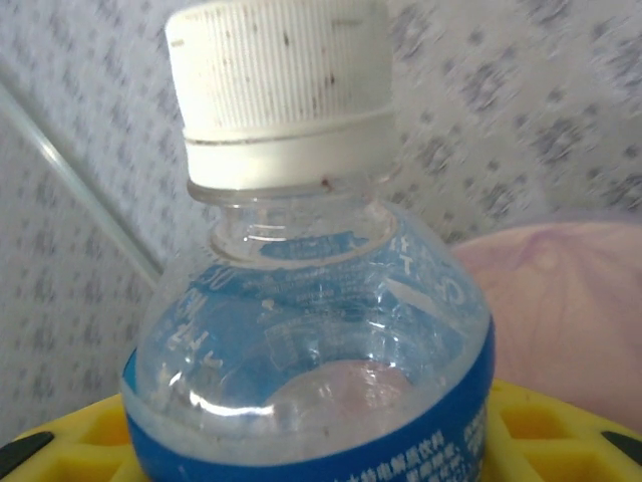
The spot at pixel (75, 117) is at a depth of 25.7 in.
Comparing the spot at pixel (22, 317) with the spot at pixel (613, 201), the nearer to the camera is the spot at pixel (613, 201).
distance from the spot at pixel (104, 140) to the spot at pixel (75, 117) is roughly 2.3 in
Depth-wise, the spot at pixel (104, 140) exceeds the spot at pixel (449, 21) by 12.6 in.
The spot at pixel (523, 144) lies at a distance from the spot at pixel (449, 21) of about 5.4 in.
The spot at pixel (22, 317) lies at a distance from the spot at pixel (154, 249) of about 10.3 in.
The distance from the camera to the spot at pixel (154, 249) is 33.3 in.
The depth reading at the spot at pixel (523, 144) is 15.1 in.
